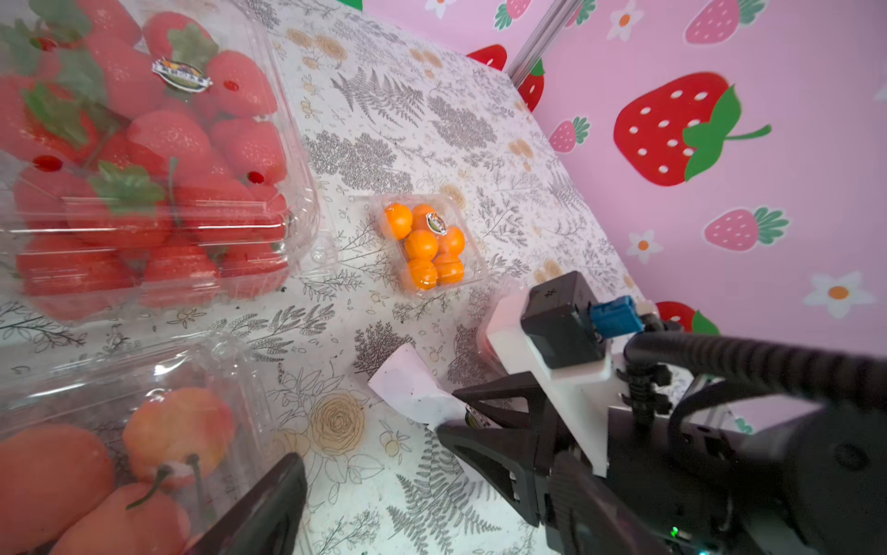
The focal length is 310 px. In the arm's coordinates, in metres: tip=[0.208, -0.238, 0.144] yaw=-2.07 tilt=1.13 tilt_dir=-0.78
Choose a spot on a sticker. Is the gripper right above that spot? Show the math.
Sticker: pixel (183, 76)
Where the gripper would land: (323, 484)
Gap right in the image ≈ -0.137 m
Gap up in the image ≈ 0.192 m
Image right, in the arm's axes = (cos(yaw), sin(yaw)) = (cos(-2.07), sin(-2.07)) = (-0.479, -0.878)
Image up, in the arm's axes = (-sin(yaw), cos(yaw)) = (0.878, -0.479)
Move = gap right × image right + gap up × image up = -0.137 × (-0.479, -0.878) + 0.192 × (0.878, -0.479) = (0.234, 0.028) m
Goal = tip + move = (0.208, -0.238) + (0.234, 0.028) = (0.442, -0.210) m
Length of the move = √(0.234² + 0.028²) = 0.236 m
Lined up (within 0.02 m)? 0.236 ≥ 0.02, so no
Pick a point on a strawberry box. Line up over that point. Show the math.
Strawberry box: pixel (161, 209)
Where the gripper would land: (323, 484)
Gap right in the image ≈ -0.116 m
Gap up in the image ≈ 0.106 m
Image right, in the arm's axes = (cos(yaw), sin(yaw)) = (cos(-2.07), sin(-2.07)) = (-0.479, -0.878)
Image up, in the arm's axes = (-sin(yaw), cos(yaw)) = (0.878, -0.479)
Move = gap right × image right + gap up × image up = -0.116 × (-0.479, -0.878) + 0.106 × (0.878, -0.479) = (0.149, 0.051) m
Goal = tip + move = (0.208, -0.238) + (0.149, 0.051) = (0.357, -0.187) m
Length of the move = √(0.149² + 0.051²) = 0.157 m
Lined up already (within 0.02 m)? 0.157 ≥ 0.02, so no
